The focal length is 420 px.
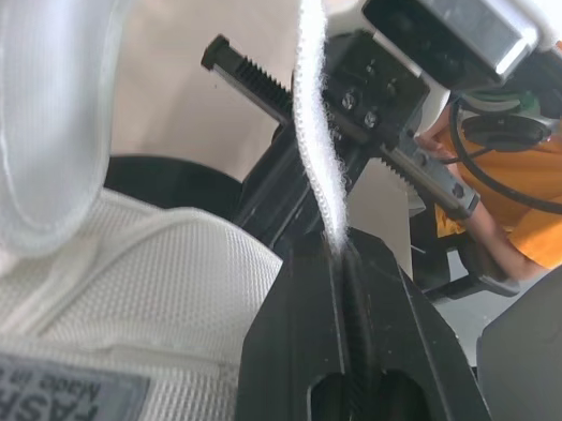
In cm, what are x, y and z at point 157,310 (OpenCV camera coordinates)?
(-2.3, 1.8, 7.8)

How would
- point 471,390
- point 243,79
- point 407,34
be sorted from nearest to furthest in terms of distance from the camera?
1. point 471,390
2. point 407,34
3. point 243,79

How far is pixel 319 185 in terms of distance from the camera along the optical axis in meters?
0.08

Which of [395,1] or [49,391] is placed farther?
[395,1]

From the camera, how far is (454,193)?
0.16 m

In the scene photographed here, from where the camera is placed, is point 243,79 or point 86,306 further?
point 243,79

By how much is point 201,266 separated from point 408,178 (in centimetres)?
9.6

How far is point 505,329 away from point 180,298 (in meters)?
0.31

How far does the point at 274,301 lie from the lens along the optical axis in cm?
6.6

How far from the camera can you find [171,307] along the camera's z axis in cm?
8.0

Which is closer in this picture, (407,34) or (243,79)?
(407,34)

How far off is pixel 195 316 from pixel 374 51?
101 millimetres

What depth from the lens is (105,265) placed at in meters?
0.08

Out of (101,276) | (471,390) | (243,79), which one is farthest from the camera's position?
(243,79)

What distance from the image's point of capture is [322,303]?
0.212ft

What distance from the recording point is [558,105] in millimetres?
117

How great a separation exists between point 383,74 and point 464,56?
0.04 m

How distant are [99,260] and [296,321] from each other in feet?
0.14

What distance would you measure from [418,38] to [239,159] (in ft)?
0.45

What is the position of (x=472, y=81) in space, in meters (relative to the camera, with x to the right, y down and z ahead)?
(0.050, -0.034, 0.110)

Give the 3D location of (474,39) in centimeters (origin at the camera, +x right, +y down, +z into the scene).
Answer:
(4.4, -3.9, 9.6)

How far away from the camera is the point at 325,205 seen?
0.08m

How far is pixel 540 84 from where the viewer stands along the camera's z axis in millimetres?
114
